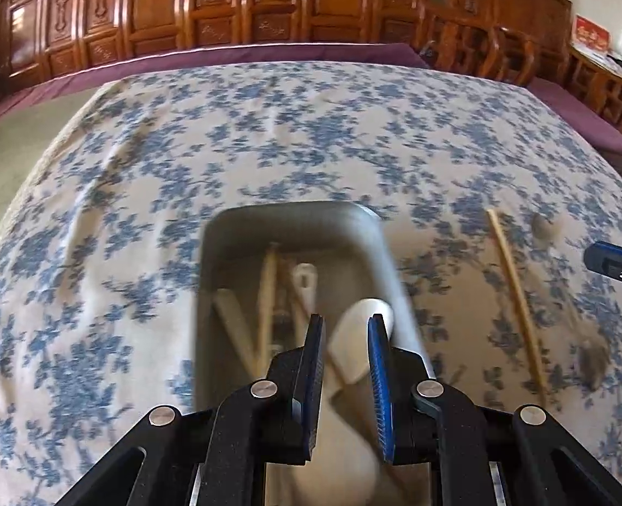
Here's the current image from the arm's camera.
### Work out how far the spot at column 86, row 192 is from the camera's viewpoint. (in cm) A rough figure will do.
Looks like 31 centimetres.

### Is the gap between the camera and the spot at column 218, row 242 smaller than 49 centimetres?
yes

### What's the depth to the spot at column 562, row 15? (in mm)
Depth: 957 millimetres.

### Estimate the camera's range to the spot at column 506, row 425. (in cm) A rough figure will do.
Estimated at 6 centimetres.

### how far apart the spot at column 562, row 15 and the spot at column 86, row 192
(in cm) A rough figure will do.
I get 191 centimetres.

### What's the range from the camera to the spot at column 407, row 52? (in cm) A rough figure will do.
It's roughly 103 centimetres from the lens.

